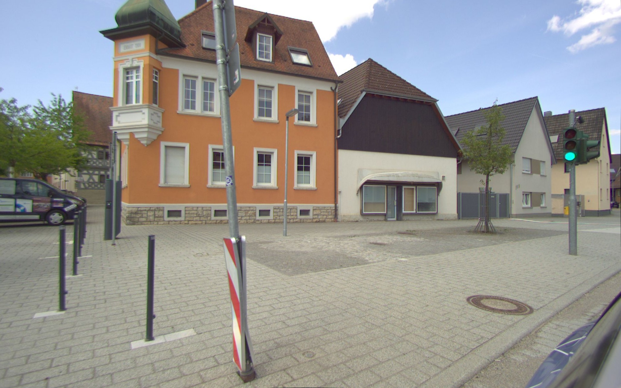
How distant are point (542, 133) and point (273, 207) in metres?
23.6

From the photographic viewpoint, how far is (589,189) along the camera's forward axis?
99.1 ft

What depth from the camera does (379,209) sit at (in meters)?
18.9

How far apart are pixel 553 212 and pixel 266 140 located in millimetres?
25596

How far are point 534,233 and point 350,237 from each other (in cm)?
729

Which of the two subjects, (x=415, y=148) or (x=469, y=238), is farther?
(x=415, y=148)

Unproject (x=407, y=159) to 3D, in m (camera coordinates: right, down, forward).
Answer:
(6.21, -1.80, 19.69)

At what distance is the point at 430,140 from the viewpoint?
2030cm

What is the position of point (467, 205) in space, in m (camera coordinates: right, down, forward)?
(11.02, 1.02, 21.95)

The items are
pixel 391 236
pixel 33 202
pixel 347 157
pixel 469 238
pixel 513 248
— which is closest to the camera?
pixel 513 248

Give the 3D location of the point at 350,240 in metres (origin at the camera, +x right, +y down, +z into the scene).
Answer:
(1.37, 1.50, 9.94)

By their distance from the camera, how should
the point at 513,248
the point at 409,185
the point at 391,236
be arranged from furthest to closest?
the point at 409,185 → the point at 391,236 → the point at 513,248

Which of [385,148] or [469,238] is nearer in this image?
[469,238]

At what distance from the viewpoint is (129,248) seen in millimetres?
8334

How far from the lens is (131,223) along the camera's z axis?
46.6 ft

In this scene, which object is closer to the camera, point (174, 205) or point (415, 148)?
point (174, 205)

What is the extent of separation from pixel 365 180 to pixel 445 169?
240 inches

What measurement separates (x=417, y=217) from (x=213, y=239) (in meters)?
13.9

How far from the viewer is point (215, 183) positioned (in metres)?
15.8

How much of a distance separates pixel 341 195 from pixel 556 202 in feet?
70.1

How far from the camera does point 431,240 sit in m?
10.2

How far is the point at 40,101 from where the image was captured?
28.5 m

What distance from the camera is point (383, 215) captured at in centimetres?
1893
